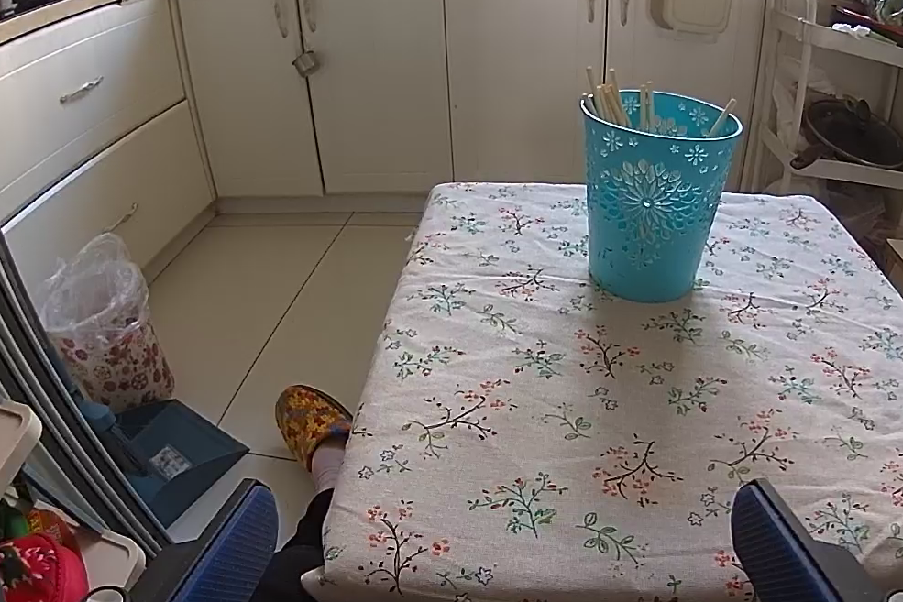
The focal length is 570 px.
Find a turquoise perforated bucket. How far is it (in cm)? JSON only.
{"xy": [657, 194], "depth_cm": 41.6}
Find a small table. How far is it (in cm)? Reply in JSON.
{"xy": [644, 465], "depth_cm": 34.7}
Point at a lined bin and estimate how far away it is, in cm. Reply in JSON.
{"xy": [107, 327], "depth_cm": 79.4}
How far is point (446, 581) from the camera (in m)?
0.282
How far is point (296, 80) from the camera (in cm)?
128.1
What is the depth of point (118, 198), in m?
1.092
